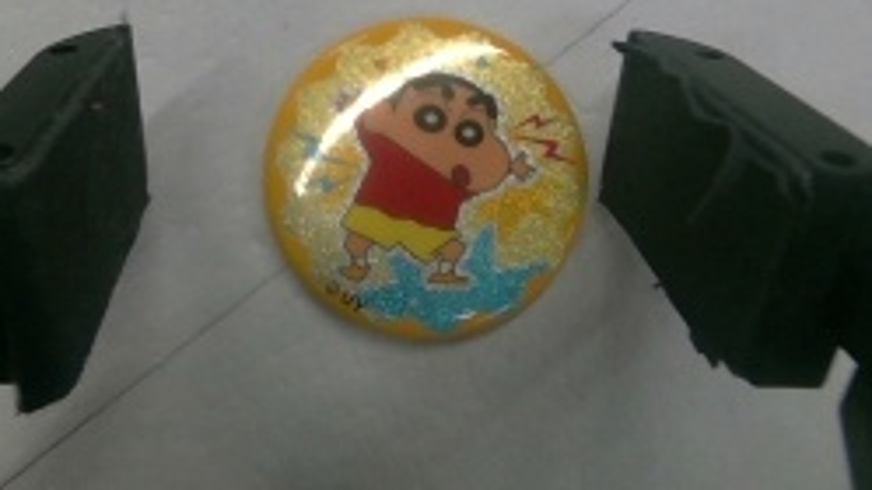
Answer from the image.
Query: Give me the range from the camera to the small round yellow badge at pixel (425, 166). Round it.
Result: The small round yellow badge at pixel (425, 166) sits about 0.10 metres away.
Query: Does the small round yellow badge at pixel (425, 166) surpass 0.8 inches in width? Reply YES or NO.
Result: YES.
